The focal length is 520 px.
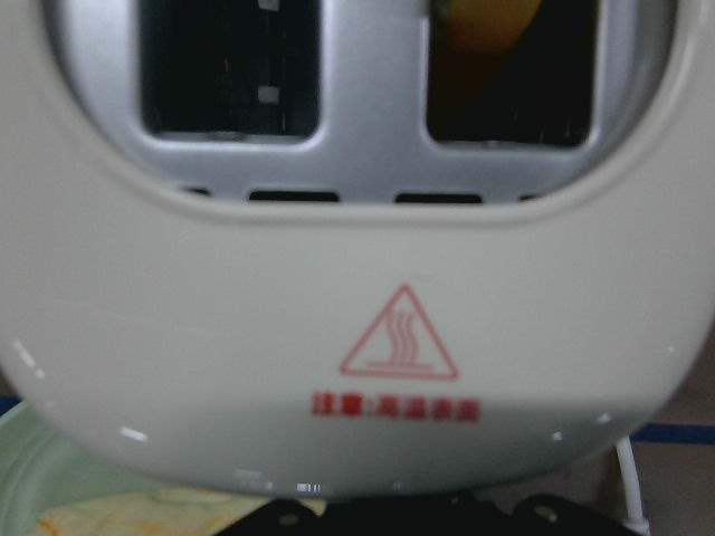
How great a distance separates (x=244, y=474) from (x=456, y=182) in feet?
0.18

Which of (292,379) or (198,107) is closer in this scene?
(292,379)

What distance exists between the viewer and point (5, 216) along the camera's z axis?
0.07m

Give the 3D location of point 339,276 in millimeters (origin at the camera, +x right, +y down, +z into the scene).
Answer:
(-3, 1, 77)

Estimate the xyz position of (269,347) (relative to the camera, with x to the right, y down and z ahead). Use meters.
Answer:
(-0.013, 0.012, 0.078)

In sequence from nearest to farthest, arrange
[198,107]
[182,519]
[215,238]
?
[215,238] < [198,107] < [182,519]

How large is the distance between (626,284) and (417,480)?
4.5 centimetres

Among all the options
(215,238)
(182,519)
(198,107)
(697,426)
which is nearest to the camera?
(215,238)

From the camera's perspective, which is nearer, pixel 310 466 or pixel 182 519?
pixel 310 466

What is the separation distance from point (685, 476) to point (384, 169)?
0.27m

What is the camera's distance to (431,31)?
0.08 m

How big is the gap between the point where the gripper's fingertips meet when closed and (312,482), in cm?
8.3

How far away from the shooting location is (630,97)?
0.257ft

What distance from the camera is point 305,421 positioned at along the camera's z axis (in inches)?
3.12

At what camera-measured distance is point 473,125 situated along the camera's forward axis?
9.9 cm

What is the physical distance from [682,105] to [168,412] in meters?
0.09

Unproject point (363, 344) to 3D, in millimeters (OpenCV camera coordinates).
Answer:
(1, 12, 78)

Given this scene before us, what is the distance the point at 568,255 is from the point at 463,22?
38 mm

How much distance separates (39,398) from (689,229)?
0.10 m

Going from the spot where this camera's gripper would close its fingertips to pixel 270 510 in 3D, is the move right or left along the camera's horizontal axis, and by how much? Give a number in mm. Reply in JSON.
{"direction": "left", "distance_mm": 30}

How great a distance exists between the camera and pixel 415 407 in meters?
0.08

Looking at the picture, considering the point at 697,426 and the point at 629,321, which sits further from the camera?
the point at 697,426

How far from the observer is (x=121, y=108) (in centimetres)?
7.6

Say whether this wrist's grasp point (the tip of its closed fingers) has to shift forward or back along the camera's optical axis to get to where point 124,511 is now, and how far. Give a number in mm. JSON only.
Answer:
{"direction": "forward", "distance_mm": 51}

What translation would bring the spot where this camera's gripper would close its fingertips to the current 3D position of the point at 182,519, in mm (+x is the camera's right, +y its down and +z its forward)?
(-83, 44, 49)

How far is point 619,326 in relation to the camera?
8.1 centimetres

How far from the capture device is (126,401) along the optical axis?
78mm
